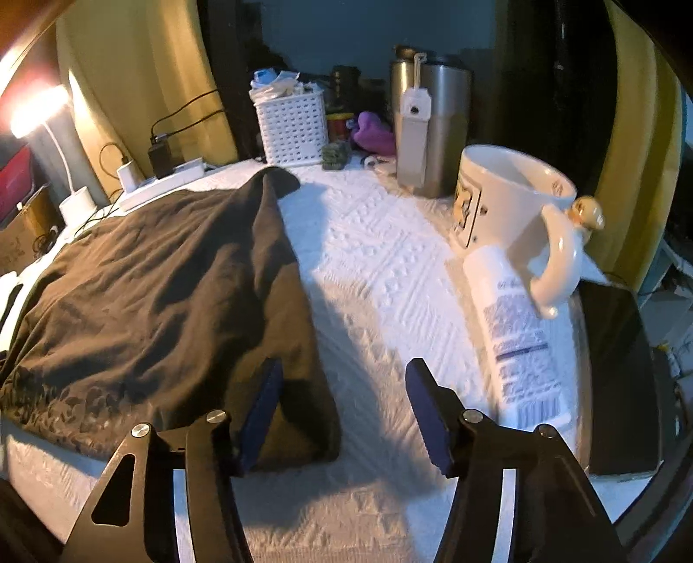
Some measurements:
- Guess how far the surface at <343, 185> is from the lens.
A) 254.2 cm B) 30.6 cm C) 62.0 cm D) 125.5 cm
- B)
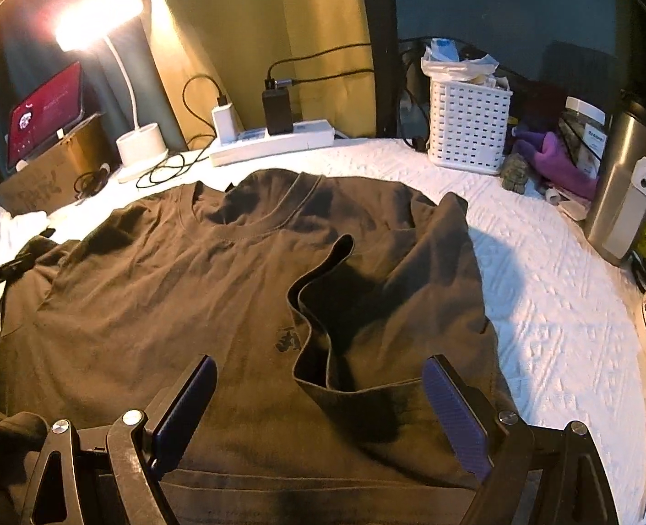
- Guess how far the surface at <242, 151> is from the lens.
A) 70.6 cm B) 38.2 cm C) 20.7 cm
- B)
